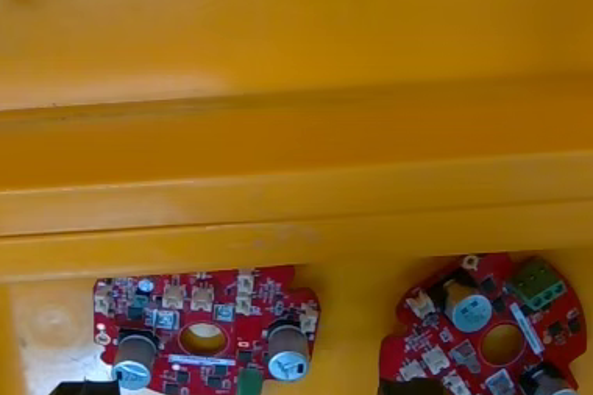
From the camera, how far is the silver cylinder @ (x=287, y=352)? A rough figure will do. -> 0.23 metres
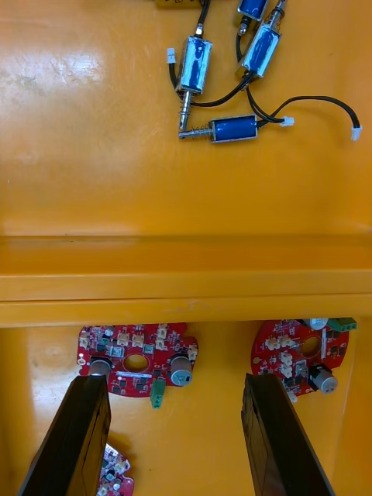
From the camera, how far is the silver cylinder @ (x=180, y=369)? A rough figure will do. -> 0.23 metres
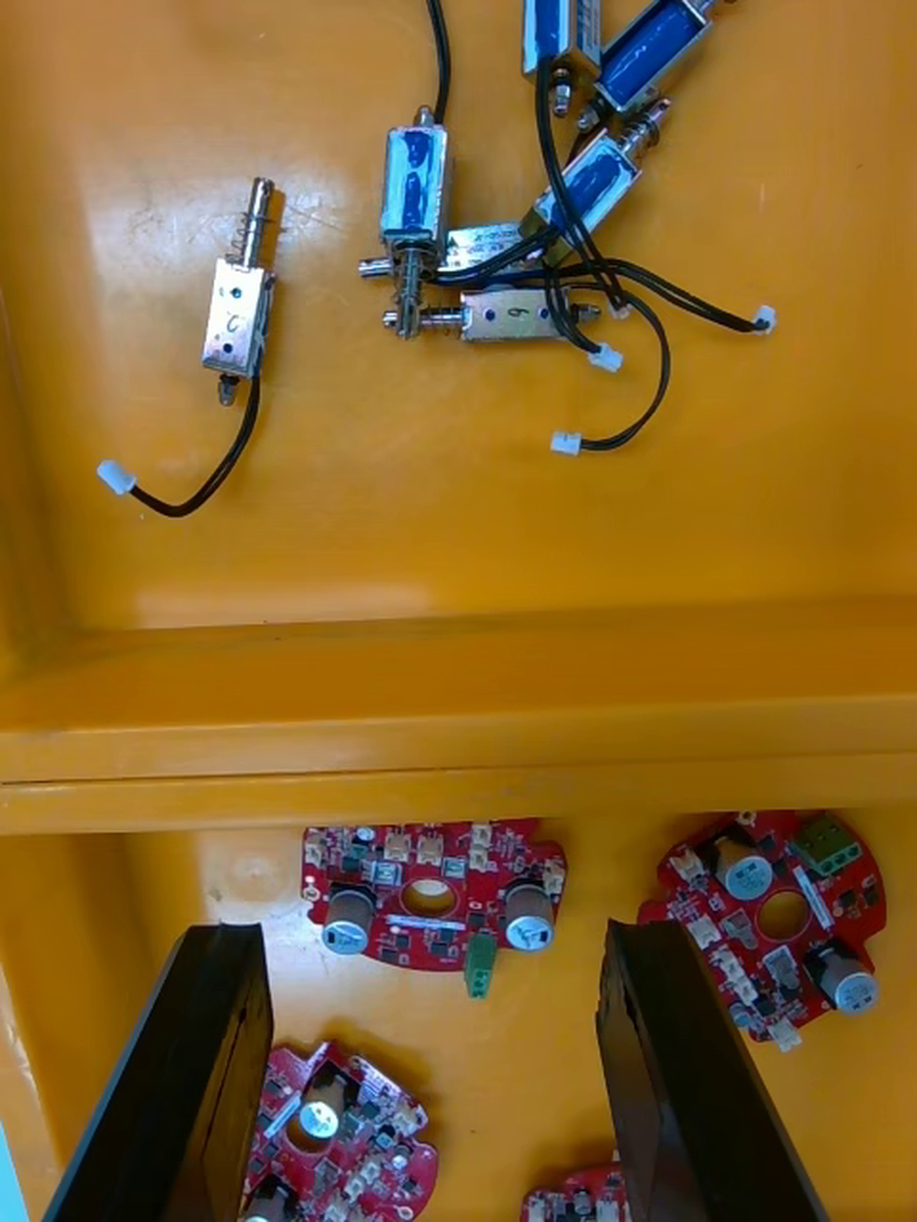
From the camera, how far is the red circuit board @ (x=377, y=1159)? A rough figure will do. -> 0.29 metres
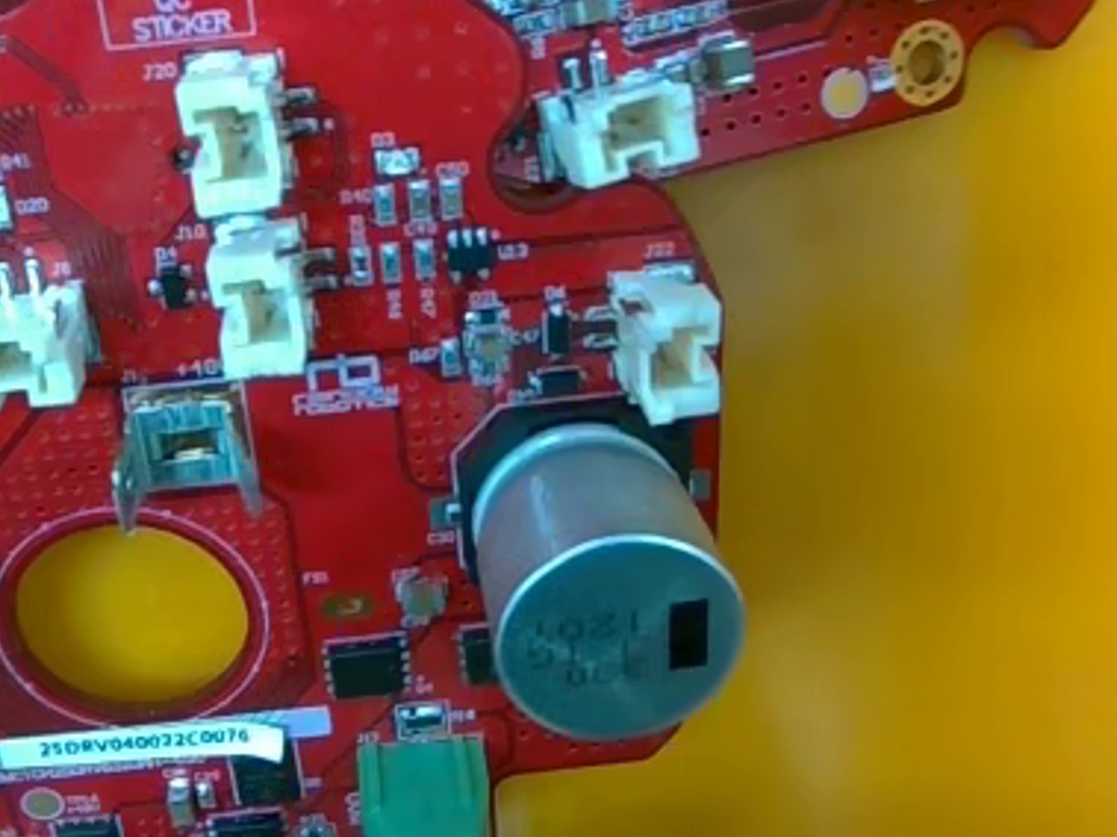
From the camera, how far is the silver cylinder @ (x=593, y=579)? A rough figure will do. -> 0.08 metres
